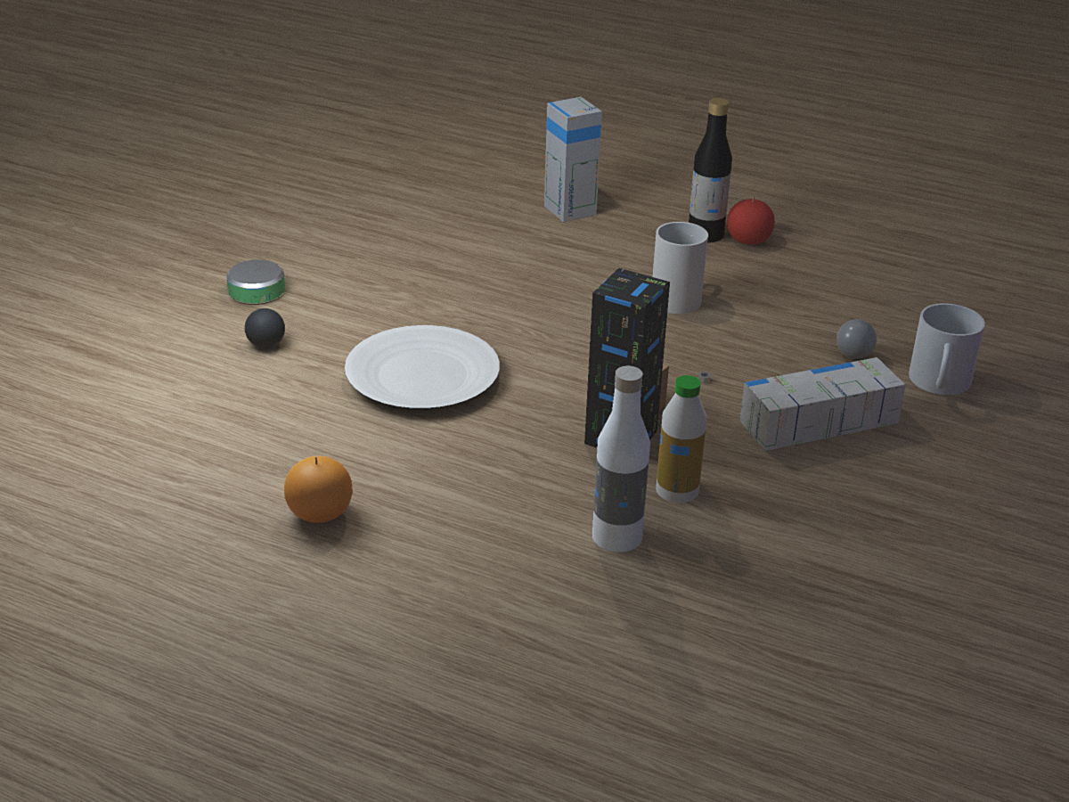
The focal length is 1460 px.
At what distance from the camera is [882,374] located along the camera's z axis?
6.360ft

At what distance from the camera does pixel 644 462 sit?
65.27 inches

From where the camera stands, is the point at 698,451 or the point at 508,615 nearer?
the point at 508,615

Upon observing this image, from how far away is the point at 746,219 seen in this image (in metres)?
2.331

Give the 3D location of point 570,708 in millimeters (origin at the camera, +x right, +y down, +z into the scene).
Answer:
(37, 318, 1505)

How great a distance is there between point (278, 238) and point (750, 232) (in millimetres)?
760

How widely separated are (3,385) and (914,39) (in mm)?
2128

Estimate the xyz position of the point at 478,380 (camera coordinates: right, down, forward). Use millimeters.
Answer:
(-76, -29, 1997)

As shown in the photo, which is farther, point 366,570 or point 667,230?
point 667,230

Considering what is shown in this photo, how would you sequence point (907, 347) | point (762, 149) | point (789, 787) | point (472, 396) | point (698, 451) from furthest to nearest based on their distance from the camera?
1. point (762, 149)
2. point (907, 347)
3. point (472, 396)
4. point (698, 451)
5. point (789, 787)

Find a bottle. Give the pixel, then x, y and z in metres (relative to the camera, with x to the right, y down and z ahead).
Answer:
(712, 174), at (0.282, -0.359, 2.311)

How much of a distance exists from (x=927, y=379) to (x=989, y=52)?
1419mm

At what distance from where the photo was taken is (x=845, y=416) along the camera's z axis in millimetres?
1913

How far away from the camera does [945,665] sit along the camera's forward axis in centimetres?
157.3

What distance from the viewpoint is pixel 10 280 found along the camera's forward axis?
2.218 m

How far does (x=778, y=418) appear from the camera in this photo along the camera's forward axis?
1871 mm

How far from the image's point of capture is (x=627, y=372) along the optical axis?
5.301 feet

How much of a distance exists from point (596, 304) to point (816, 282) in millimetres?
622
